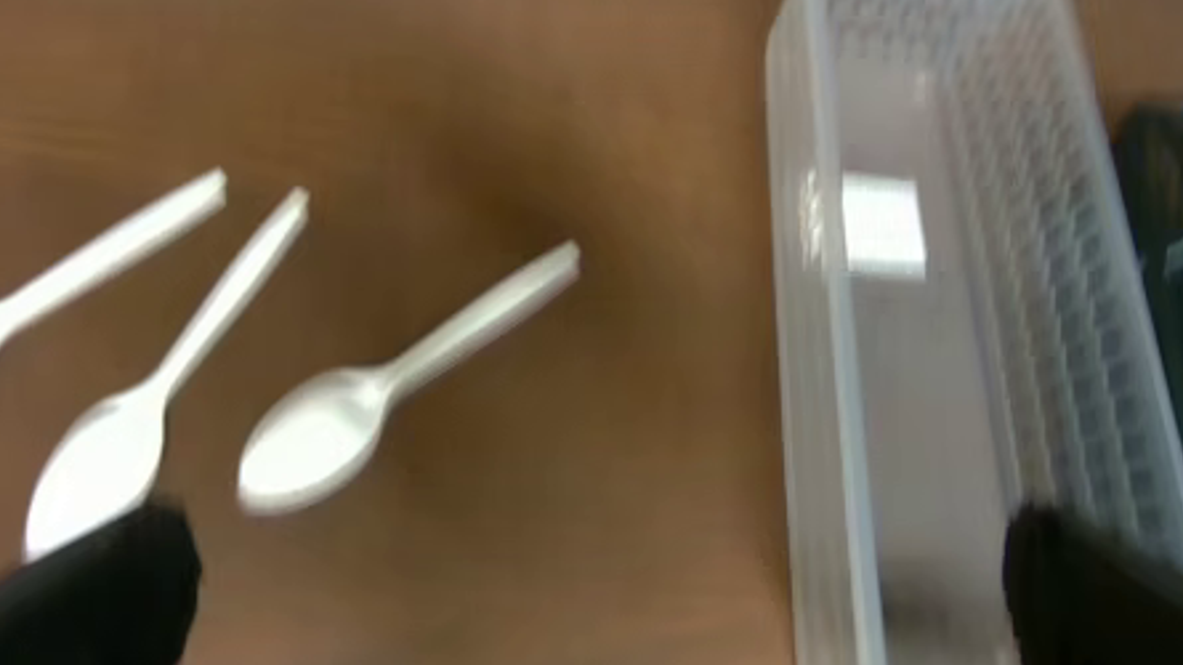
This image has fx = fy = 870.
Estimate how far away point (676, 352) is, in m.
0.390
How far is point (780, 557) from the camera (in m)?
0.360
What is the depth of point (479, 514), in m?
0.347
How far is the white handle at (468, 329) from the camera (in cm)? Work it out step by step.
Physical size ≈ 10.1 cm
Edges: (389, 382), (577, 257)
Size in the image = √((577 − 389)² + (382 − 257)²) = 226 px
Distance from the camera = focal length × physical size ÷ size in the image = 870 × 10.1 ÷ 226 = 38.9 cm
